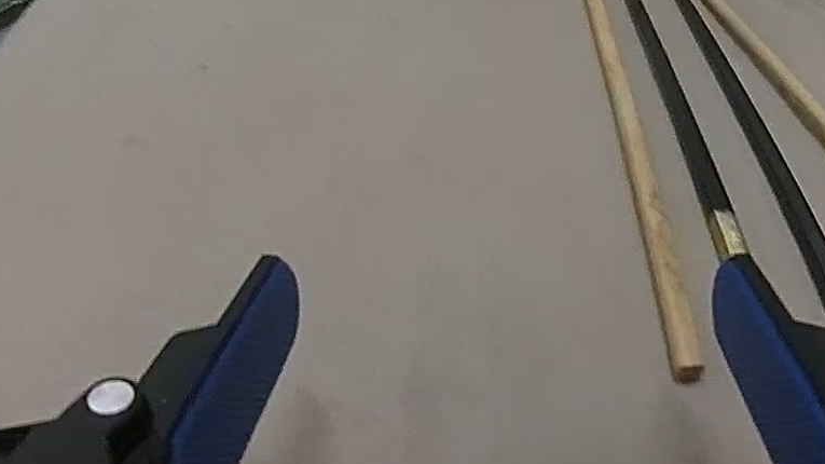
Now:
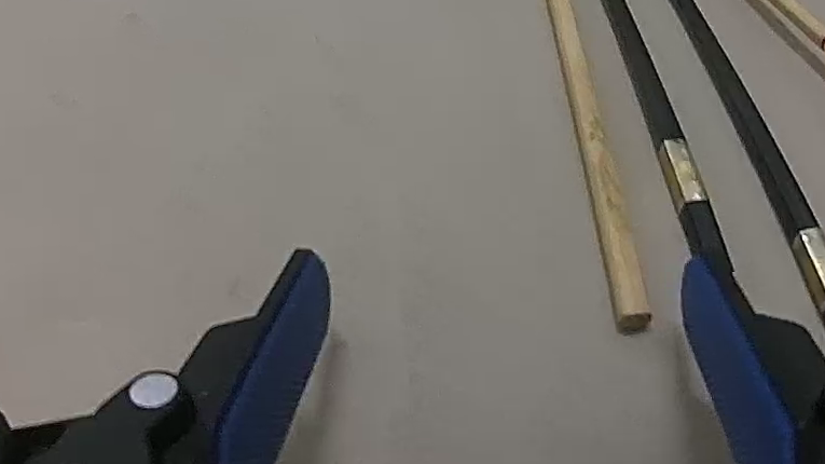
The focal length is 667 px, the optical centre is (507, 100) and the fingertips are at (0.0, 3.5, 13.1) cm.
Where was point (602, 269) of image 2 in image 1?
[659, 326]
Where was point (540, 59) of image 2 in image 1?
[596, 131]
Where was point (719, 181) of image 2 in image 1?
[762, 245]
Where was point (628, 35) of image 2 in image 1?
[679, 111]
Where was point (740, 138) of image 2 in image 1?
[782, 211]
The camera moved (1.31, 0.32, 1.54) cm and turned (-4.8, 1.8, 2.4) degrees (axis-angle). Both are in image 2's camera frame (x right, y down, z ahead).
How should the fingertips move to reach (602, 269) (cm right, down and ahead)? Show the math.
In image 1: (659, 326)
Lens distortion: too large to triangulate
Depth by eye: about 14.2 cm
Right of the camera = (x - centre x) * depth / focal length = (602 - 507) * 14.2 / 667 = 2.0 cm
Down from the camera = (y - centre y) * depth / focal length = (269 - 100) * 14.2 / 667 = 3.6 cm
From the fingertips = (right, down, depth) - fingertips = (2.0, 3.6, 14.2) - (0.0, 3.5, 13.1) = (2.0, 0.1, 1.1) cm
Between the fingers? maybe
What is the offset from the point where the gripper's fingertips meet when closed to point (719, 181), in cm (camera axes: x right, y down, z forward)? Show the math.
In image 1: (762, 245)
Lens distortion: too large to triangulate
Depth by eye: about 16.0 cm
Right of the camera: about 5.3 cm
Down from the camera: about 2.0 cm
From the fingertips = (right, down, depth) - fingertips = (5.3, 2.0, 16.0) - (0.0, 3.5, 13.1) = (5.3, -1.5, 2.9) cm
Between the fingers? no
